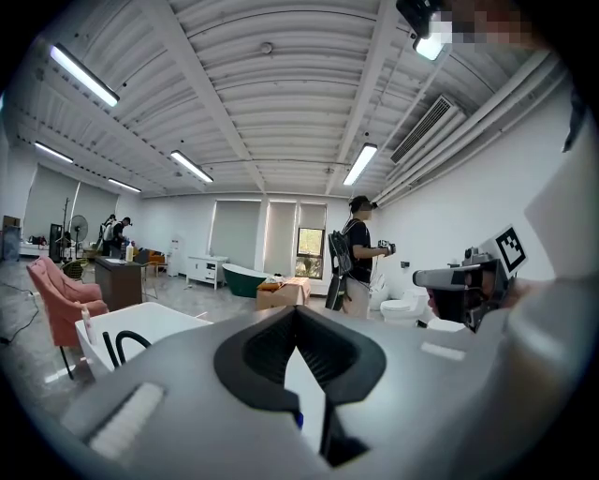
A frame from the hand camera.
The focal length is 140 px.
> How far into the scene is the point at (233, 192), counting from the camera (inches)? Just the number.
160.0
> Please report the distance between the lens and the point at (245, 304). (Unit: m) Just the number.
2.691
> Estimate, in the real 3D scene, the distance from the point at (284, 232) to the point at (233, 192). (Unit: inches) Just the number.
79.6
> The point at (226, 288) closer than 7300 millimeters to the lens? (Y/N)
Y.
